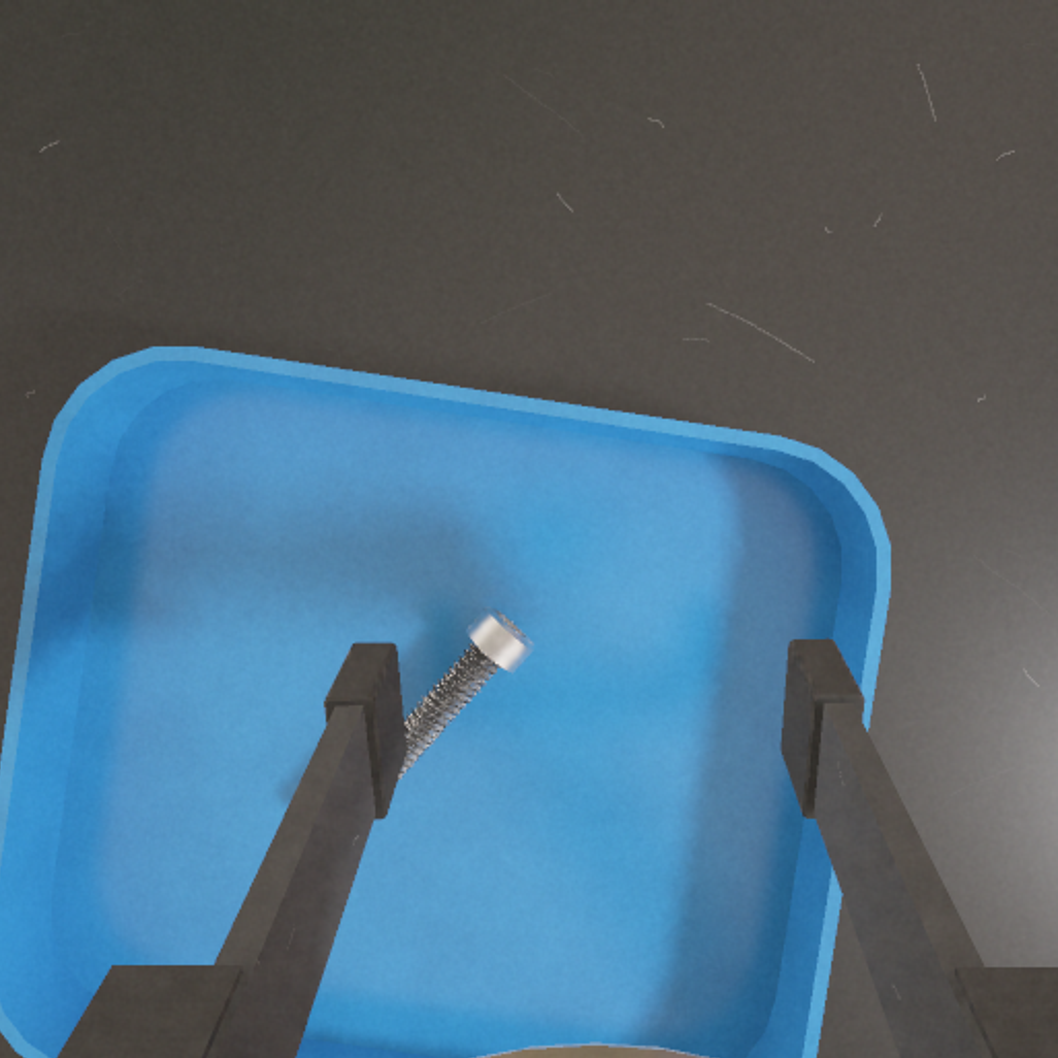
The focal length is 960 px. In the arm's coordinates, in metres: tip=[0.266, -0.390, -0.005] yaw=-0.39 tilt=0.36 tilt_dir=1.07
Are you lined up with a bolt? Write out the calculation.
Bolt: at (465, 679)
Going straight down, the gripper lands at: (582, 659)
Gap right in the image ≈ -0.028 m
Gap up in the image ≈ -0.003 m
Image right, in the arm's axes = (cos(yaw), sin(yaw)) = (cos(-0.39), sin(-0.39)) = (0.925, -0.380)
Image up, in the arm's axes = (-sin(yaw), cos(yaw)) = (0.380, 0.925)
Move = gap right × image right + gap up × image up = -0.028 × (0.925, -0.380) + (-0.003) × (0.380, 0.925) = (-0.027, 0.008) m
Goal = tip + move = (0.266, -0.390) + (-0.027, 0.008) = (0.239, -0.382) m
Length of the move = √((-0.027)² + 0.008²) = 0.028 m
Lined up (within 0.02 m)? 0.028 ≥ 0.02, so no
